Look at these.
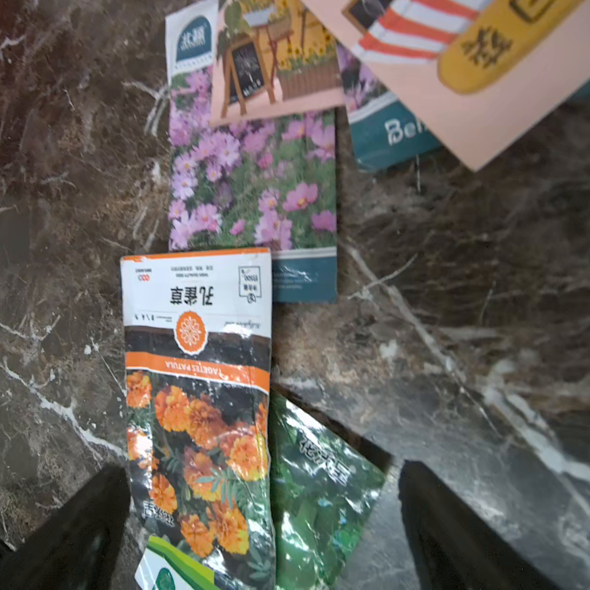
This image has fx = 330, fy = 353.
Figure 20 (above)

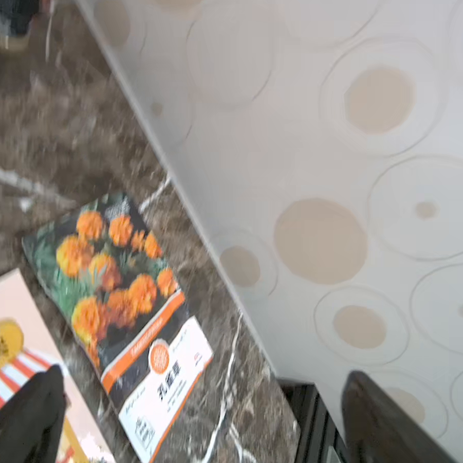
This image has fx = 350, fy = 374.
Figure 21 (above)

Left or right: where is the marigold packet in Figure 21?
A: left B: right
A
